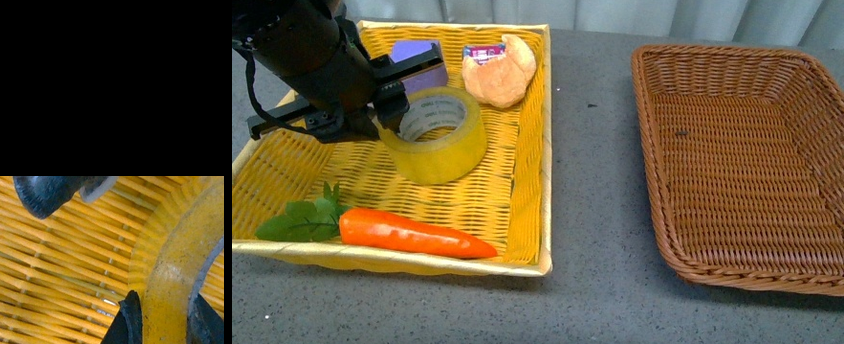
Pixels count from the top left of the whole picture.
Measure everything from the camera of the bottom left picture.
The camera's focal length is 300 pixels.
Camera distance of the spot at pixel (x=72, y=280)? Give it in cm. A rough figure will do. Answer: approximately 14 cm
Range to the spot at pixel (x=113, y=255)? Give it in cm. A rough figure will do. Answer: approximately 14 cm
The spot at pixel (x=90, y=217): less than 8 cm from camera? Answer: no
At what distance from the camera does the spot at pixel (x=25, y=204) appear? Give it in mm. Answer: approximately 88 mm
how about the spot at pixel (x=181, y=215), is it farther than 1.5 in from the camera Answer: yes
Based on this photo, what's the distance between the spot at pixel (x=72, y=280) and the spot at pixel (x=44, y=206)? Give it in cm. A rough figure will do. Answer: approximately 6 cm
